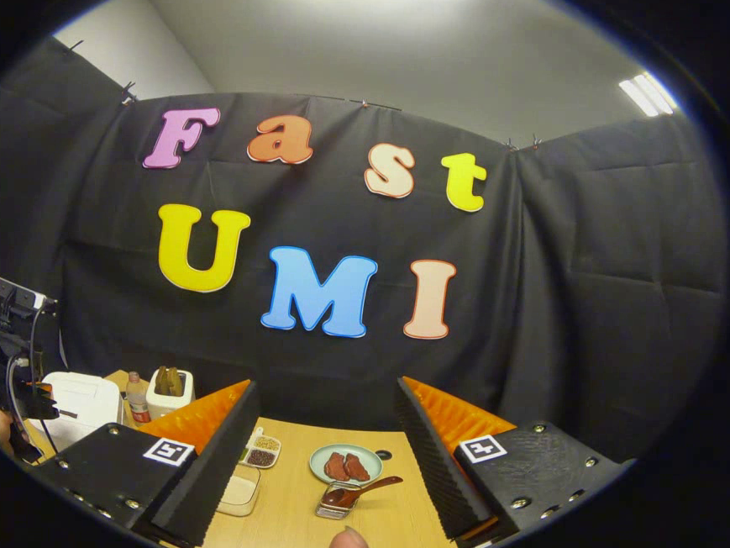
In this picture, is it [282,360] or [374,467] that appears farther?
[282,360]

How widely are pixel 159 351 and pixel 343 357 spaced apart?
0.67m

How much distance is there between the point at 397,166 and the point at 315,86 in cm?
213.4

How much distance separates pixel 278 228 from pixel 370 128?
56.5cm

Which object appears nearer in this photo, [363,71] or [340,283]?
[340,283]

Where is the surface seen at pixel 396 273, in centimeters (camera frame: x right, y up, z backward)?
(10.4, 0.1, -89.5)

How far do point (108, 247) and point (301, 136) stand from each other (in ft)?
2.77

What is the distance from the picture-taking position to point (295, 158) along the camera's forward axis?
2.664 feet

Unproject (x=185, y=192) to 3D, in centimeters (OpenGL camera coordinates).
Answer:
(-58.5, 31.3, -70.9)

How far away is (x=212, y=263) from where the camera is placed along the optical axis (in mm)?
752

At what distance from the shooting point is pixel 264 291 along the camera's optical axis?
0.81m

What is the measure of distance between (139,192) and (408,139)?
3.392 feet

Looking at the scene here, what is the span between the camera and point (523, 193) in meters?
0.95

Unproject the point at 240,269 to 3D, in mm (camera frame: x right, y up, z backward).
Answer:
(-392, 16, -791)

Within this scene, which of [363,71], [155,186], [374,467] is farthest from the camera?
[363,71]

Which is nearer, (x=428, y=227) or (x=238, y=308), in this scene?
(x=238, y=308)

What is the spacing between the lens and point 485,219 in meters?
0.97

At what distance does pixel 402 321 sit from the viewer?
0.90 m

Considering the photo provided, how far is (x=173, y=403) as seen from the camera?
0.47 m

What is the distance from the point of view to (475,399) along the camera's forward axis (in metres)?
0.85

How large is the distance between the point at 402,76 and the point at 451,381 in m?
2.62

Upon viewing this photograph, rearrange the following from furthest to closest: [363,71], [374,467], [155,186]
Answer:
[363,71], [155,186], [374,467]

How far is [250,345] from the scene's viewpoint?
804 millimetres
